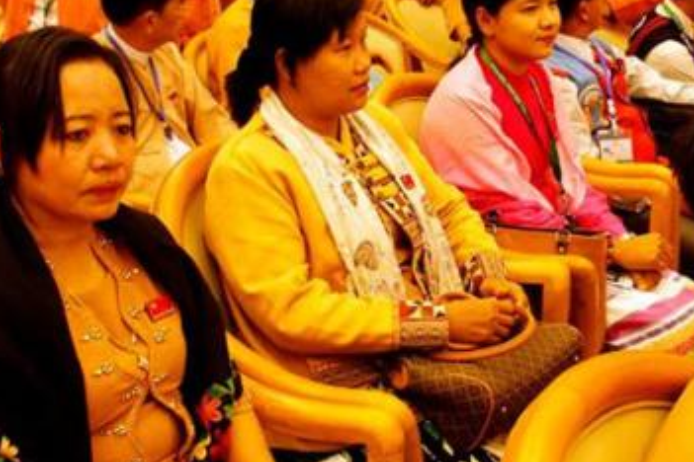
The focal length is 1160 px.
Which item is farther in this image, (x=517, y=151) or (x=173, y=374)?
(x=517, y=151)

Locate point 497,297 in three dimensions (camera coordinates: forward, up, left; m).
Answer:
(2.27, -0.13, -0.29)

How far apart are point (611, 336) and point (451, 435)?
2.28 ft

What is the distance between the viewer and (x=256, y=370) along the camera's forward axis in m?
1.92

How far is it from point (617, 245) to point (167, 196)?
1186 mm

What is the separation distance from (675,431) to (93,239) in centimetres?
87

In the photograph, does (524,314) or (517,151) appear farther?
(517,151)

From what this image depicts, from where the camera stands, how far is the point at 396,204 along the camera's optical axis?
7.46 feet

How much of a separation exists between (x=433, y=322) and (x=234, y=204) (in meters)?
0.41

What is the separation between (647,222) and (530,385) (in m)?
1.10

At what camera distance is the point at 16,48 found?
156cm

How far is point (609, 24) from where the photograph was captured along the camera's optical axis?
4.28m

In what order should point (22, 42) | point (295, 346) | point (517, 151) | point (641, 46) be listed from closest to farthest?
point (22, 42) → point (295, 346) → point (517, 151) → point (641, 46)

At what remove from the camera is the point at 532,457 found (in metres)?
1.06

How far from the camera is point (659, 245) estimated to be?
108 inches

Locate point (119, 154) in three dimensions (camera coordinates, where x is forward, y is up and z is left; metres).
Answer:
(1.55, 0.10, 0.30)

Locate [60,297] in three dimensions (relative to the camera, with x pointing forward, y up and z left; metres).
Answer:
(1.51, -0.08, 0.36)

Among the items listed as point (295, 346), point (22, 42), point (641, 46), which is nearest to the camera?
point (22, 42)

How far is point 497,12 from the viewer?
2764mm

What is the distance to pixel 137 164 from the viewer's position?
3.18 metres

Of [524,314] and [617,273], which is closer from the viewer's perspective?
[524,314]

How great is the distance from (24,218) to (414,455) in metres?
0.68

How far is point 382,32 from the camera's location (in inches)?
163
